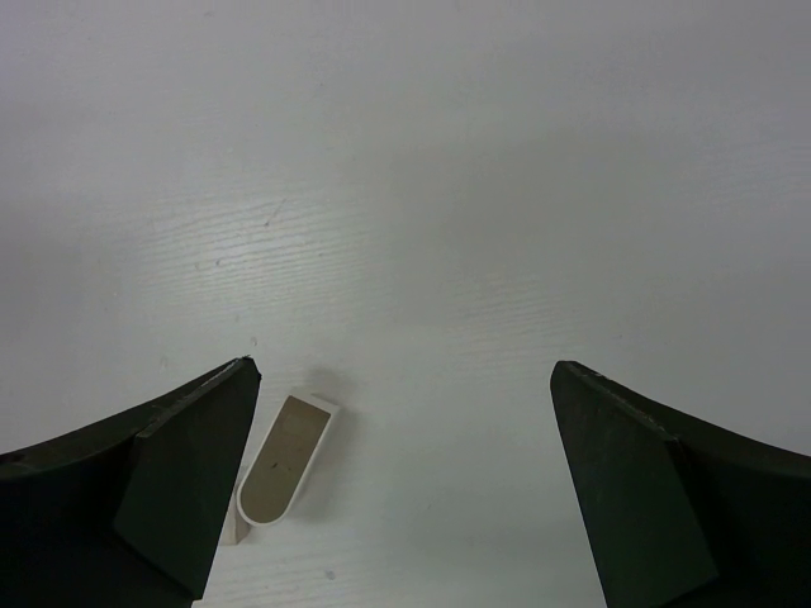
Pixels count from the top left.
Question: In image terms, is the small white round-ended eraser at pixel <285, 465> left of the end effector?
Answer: Yep

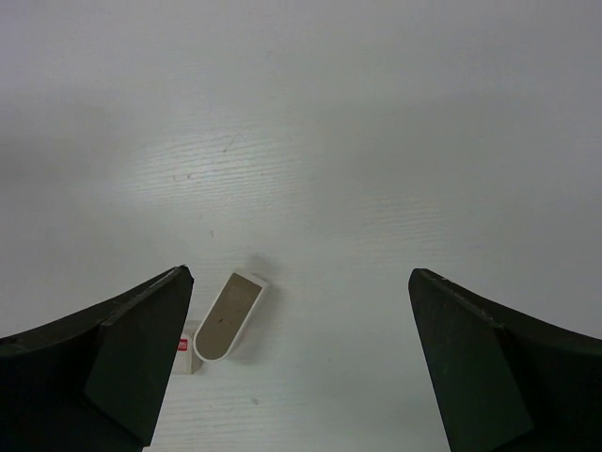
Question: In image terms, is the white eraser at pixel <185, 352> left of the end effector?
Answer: Yep

